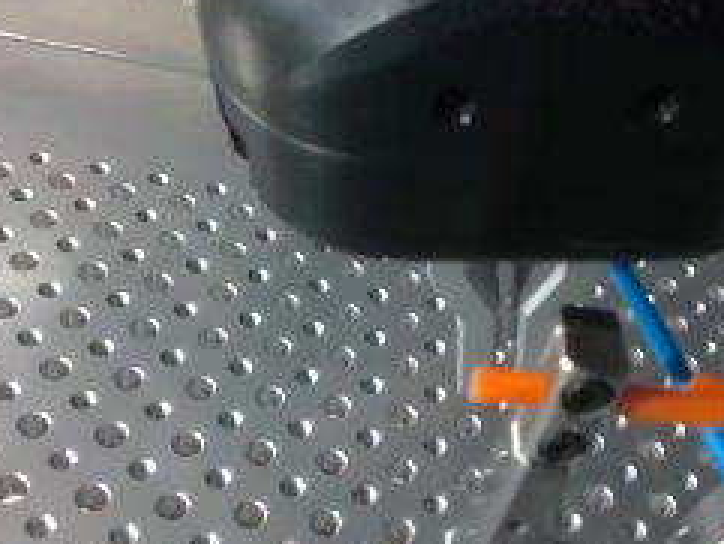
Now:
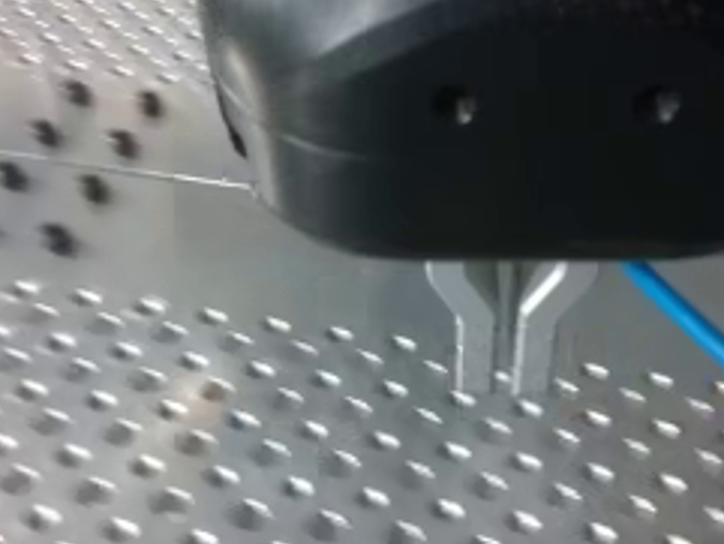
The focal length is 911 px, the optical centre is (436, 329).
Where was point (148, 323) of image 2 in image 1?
out of view
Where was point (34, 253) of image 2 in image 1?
out of view
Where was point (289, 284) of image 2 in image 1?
out of view
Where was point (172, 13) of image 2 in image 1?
out of view
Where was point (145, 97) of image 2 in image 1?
out of view
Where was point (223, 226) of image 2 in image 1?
out of view
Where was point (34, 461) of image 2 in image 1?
out of view
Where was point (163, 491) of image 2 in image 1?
out of view
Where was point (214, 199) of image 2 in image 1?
out of view
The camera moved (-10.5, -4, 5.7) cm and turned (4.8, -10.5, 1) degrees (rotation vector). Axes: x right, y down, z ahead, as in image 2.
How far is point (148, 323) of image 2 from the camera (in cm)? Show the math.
In image 1: out of view, so can't triangulate
Depth by eye ≈ 28.2 cm
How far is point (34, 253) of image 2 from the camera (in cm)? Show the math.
In image 1: out of view, so can't triangulate
Depth by eye ≈ 30.1 cm
